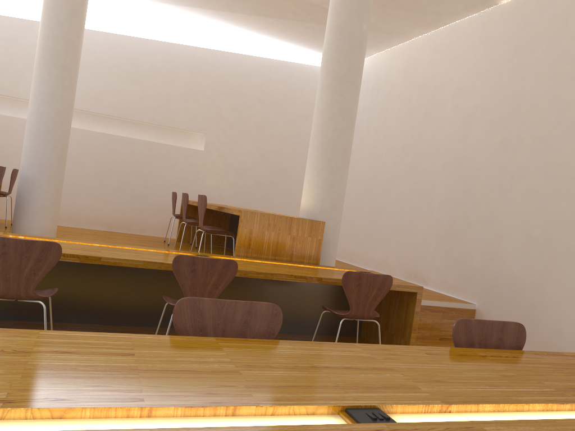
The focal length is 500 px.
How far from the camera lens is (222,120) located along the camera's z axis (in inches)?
301

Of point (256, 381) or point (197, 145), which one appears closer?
point (256, 381)

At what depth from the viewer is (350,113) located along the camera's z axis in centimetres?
484

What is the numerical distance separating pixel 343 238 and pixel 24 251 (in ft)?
18.6

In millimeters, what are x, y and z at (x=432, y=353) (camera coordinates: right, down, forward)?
(512, 488, 1755)

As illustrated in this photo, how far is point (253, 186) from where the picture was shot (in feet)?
25.9

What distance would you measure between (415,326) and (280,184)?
4.59 meters

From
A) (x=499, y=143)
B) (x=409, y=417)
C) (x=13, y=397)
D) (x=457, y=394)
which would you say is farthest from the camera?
(x=499, y=143)

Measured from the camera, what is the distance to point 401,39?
675 cm

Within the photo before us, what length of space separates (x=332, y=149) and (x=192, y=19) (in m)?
3.80

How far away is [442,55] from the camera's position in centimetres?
603

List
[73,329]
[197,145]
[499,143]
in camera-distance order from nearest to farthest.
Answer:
[73,329]
[499,143]
[197,145]

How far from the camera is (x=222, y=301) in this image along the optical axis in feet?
5.66

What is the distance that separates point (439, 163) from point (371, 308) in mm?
2962

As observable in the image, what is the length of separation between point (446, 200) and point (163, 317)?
3.40 m

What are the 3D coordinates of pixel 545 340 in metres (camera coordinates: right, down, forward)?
(2.17, 1.05, 4.18)

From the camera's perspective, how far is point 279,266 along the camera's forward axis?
375cm

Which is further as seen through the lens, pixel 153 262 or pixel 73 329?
pixel 73 329

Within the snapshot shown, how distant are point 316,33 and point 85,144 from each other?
361 cm

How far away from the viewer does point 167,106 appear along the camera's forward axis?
7.35 m

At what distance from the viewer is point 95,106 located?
7.00 m

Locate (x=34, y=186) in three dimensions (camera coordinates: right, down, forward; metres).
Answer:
(-2.58, -0.30, 5.09)

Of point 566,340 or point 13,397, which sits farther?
point 566,340
